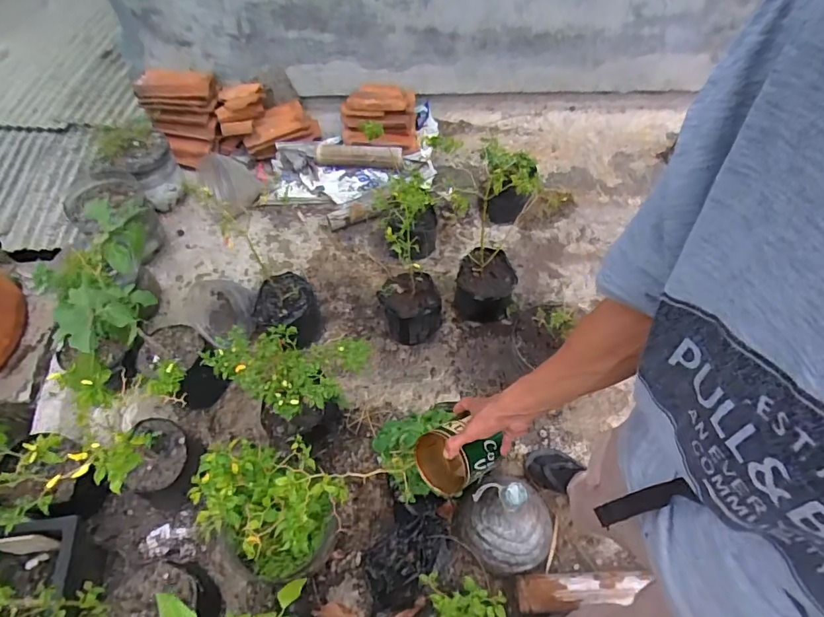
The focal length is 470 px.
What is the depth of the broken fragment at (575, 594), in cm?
110.1
